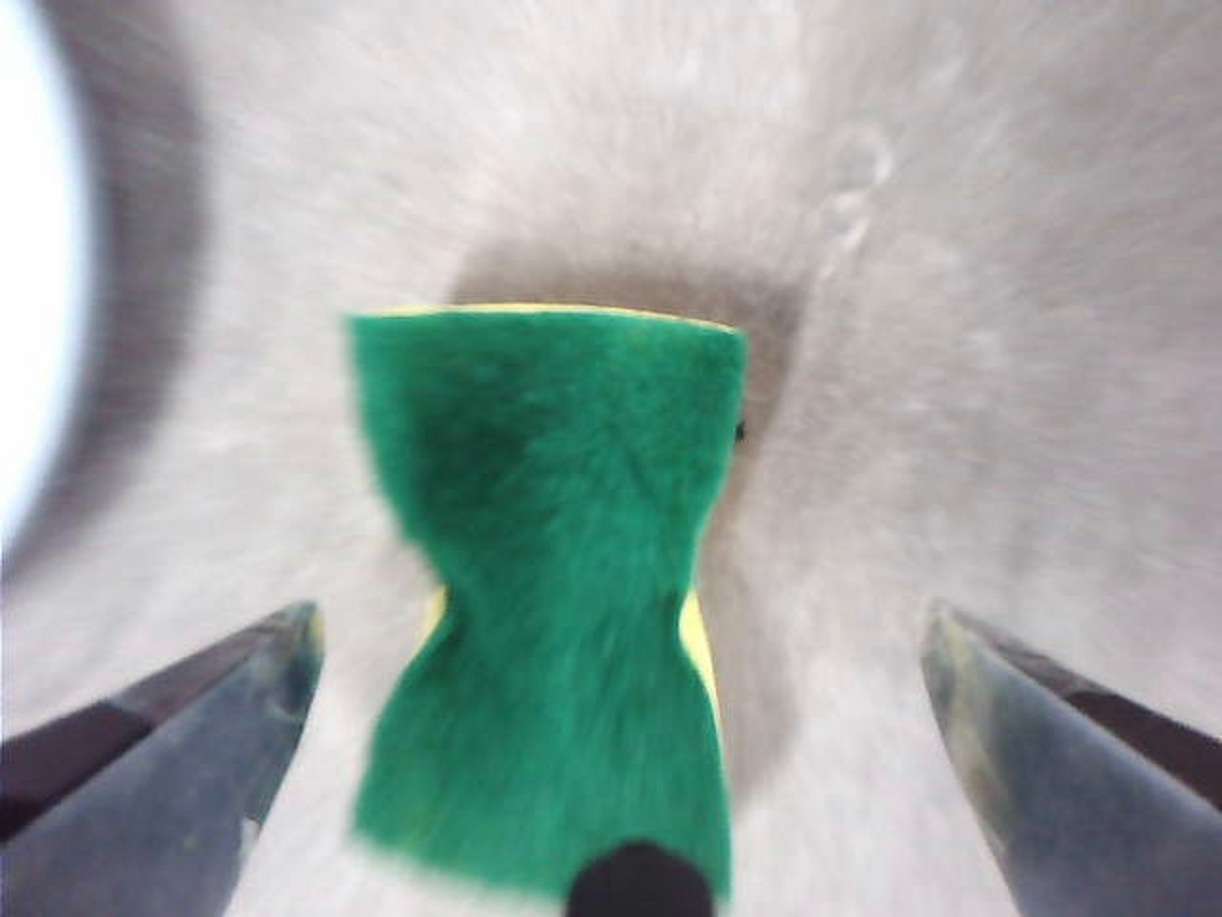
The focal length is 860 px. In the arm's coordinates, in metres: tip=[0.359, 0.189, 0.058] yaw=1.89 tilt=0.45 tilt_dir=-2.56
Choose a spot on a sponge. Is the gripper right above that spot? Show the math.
Sponge: pixel (554, 440)
Where the gripper would land: (632, 613)
Offset right in the image ≈ -0.013 m
Offset up in the image ≈ 0.028 m
Image right, in the arm's axes = (cos(yaw), sin(yaw)) = (cos(1.89), sin(1.89)) = (-0.314, 0.949)
Image up, in the arm's axes = (-sin(yaw), cos(yaw)) = (-0.949, -0.314)
Move = offset right · image right + offset up · image up = -0.013 · (-0.314, 0.949) + 0.028 · (-0.949, -0.314) = (-0.022, -0.021) m
New position = tip + move = (0.359, 0.189) + (-0.022, -0.021) = (0.337, 0.168) m
Length of the move = √((-0.022)² + (-0.021)²) = 0.030 m
Lined up (within 0.02 m)? 0.030 ≥ 0.02, so no
